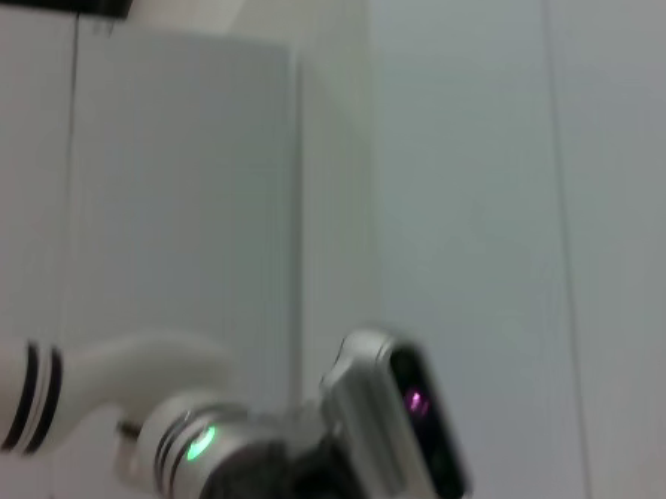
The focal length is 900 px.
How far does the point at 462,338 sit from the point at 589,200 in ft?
0.65

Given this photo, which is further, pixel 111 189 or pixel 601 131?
pixel 111 189

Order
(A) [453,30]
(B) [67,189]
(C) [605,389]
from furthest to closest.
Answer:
(B) [67,189] → (A) [453,30] → (C) [605,389]

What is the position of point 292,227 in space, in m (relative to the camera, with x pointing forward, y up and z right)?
(1.245, 0.031, -0.055)

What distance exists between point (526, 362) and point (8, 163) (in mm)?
755

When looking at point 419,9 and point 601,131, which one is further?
point 419,9

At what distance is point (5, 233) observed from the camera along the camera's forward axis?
1.15m

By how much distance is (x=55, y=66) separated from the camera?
121.5 centimetres

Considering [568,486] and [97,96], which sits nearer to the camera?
[568,486]

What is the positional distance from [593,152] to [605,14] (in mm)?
100

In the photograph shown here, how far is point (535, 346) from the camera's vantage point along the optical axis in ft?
2.28

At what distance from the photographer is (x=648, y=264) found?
0.58m

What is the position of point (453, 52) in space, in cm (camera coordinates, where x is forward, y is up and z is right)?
(83.9, 18.5, 11.3)

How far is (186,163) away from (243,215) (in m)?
0.10

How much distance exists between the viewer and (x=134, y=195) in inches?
47.33

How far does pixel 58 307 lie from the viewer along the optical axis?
1.15 meters

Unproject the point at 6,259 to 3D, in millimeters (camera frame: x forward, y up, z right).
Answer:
(1145, -12, -397)

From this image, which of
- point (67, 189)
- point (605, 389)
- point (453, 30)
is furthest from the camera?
point (67, 189)

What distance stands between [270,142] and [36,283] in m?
0.35

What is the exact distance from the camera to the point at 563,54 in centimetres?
68.2

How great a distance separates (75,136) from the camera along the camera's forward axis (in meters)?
1.20

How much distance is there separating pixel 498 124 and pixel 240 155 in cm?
55.2

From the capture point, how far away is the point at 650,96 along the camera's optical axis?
1.931 feet
